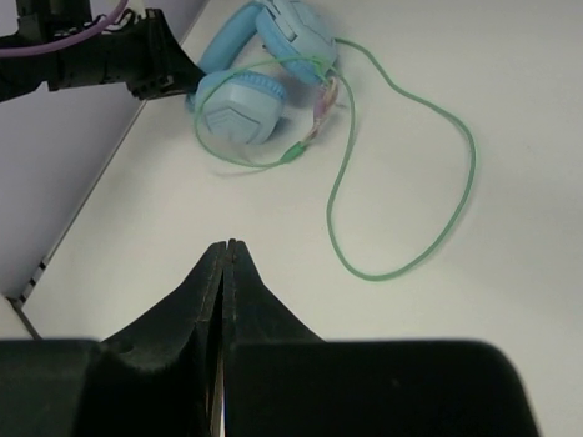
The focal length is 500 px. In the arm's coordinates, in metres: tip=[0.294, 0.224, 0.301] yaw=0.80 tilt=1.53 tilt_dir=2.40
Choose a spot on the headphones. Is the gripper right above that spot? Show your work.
Headphones: at (241, 112)
Where the gripper would land: (476, 414)
Gap right in the picture ≈ -0.134 m
Gap up in the picture ≈ 0.296 m
Picture right, in the arm's axes = (cos(yaw), sin(yaw)) = (cos(0.80), sin(0.80)) = (0.697, 0.717)
Picture up, in the arm's axes = (-sin(yaw), cos(yaw)) = (-0.717, 0.697)
Move = gap right × picture right + gap up × picture up = -0.134 × (0.697, 0.717) + 0.296 × (-0.717, 0.697) = (-0.306, 0.110) m
New position = tip + move = (0.294, 0.224) + (-0.306, 0.110) = (-0.012, 0.334) m
Distance to move = √((-0.306)² + 0.110²) = 0.325 m
Lined up (within 0.02 m)? 0.325 ≥ 0.02, so no
